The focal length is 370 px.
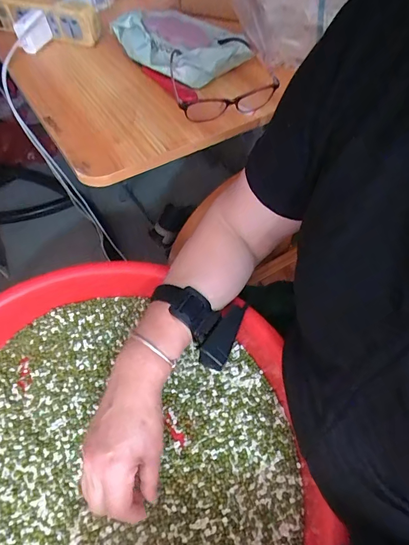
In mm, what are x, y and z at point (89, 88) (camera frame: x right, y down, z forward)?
(-175, -280, 570)

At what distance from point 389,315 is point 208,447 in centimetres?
26.9

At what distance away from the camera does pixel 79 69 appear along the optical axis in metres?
0.61

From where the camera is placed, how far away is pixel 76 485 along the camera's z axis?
40.2 centimetres

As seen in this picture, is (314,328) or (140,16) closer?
(314,328)

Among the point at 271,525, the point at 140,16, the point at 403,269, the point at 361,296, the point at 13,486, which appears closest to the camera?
the point at 403,269

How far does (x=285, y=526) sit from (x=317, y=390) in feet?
0.54

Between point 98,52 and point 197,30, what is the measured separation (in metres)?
0.17

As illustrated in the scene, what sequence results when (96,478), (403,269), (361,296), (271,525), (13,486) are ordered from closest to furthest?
1. (403,269)
2. (361,296)
3. (96,478)
4. (271,525)
5. (13,486)

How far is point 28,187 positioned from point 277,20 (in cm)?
116.1

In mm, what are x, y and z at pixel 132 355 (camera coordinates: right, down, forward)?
(-71, 81, 367)

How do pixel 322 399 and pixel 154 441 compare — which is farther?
pixel 154 441

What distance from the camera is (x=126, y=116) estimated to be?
1.678ft

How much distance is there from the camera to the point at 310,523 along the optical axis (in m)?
0.37

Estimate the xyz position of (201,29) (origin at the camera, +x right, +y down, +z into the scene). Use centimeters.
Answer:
(-0.4, -36.8, 56.9)

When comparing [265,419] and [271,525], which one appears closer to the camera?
[271,525]

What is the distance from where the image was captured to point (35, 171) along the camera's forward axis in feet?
4.89

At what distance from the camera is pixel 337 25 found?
0.26 metres

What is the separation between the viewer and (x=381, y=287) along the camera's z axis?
23.6 cm

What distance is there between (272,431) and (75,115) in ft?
1.58

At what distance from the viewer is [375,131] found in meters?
0.24

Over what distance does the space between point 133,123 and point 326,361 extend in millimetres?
394

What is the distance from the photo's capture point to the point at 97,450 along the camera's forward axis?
13.11 inches
